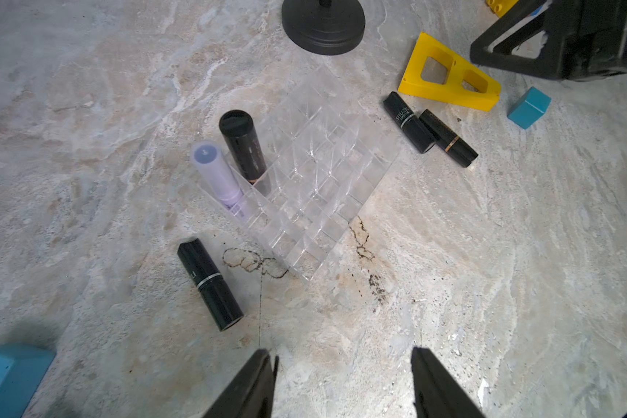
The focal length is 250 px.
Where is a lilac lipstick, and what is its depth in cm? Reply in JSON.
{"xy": [218, 177], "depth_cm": 15.3}
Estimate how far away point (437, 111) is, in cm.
31.3
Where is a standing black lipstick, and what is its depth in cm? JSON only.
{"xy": [243, 147], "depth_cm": 16.0}
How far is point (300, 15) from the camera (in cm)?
31.1
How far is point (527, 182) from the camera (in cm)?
29.8
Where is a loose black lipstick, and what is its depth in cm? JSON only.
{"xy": [209, 280], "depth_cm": 20.0}
